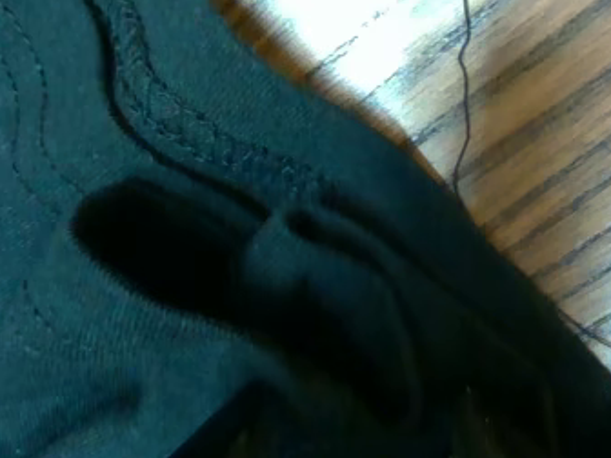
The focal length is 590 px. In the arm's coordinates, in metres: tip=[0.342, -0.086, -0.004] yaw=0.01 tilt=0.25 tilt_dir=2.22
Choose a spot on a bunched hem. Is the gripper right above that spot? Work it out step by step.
Bunched hem: pixel (351, 282)
Going straight down, the gripper lands at: (362, 414)
Gap right in the image ≈ -0.002 m
Gap up in the image ≈ 0.021 m
Image right, in the arm's axes = (cos(yaw), sin(yaw)) = (cos(0.01), sin(0.01)) = (1.000, 0.010)
Image up, in the arm's axes = (-sin(yaw), cos(yaw)) = (-0.010, 1.000)
Move = gap right · image right + gap up · image up = -0.002 · (1.000, 0.010) + 0.021 · (-0.010, 1.000) = (-0.002, 0.021) m
Goal = tip + move = (0.342, -0.086) + (-0.002, 0.021) = (0.340, -0.065) m
Length of the move = √((-0.002)² + 0.021²) = 0.021 m
Lined up (within 0.02 m)? 0.021 ≥ 0.02, so no
